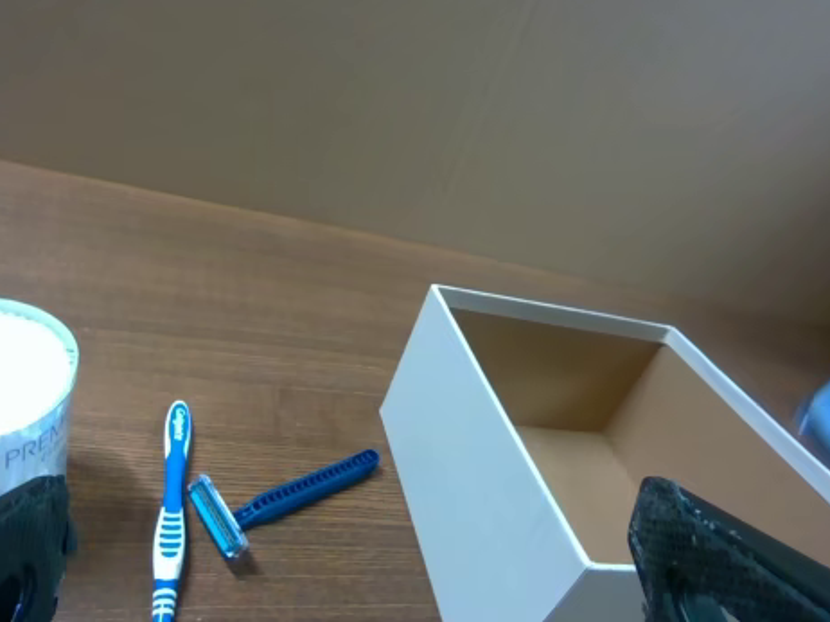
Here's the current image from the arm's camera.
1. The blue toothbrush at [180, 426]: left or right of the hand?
left
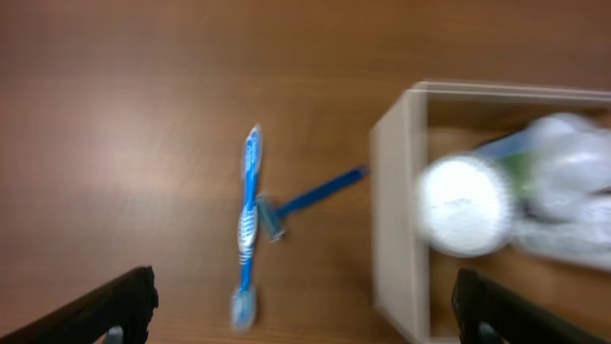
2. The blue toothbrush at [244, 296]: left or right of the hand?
left
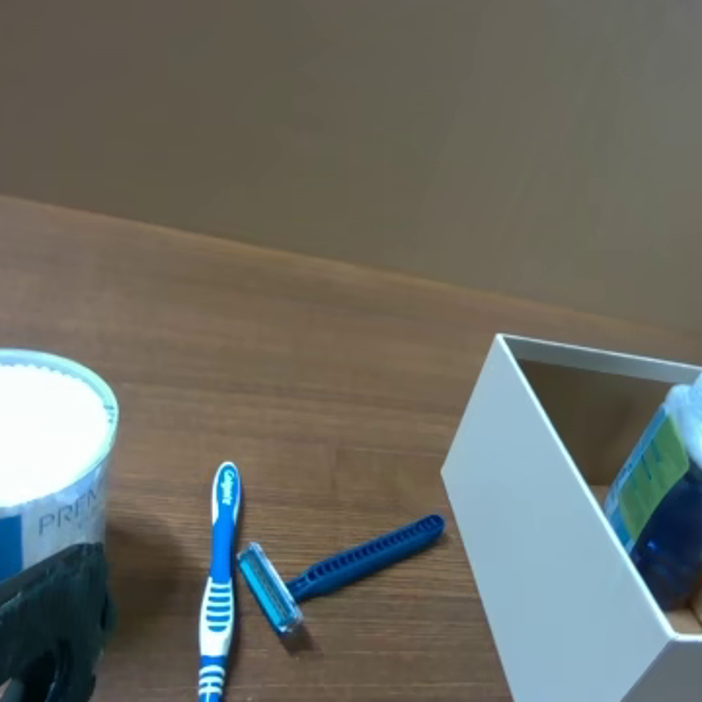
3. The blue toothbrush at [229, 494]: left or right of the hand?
left
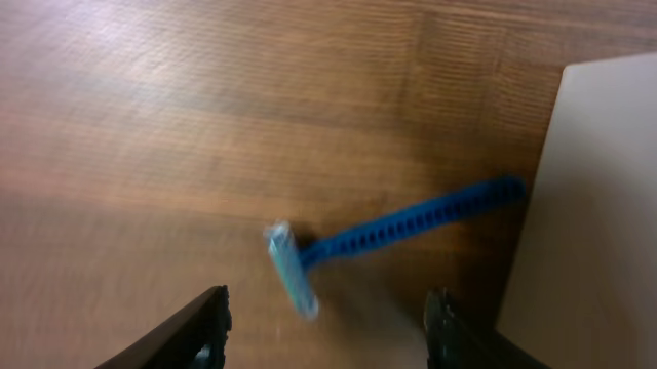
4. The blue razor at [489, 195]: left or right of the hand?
right
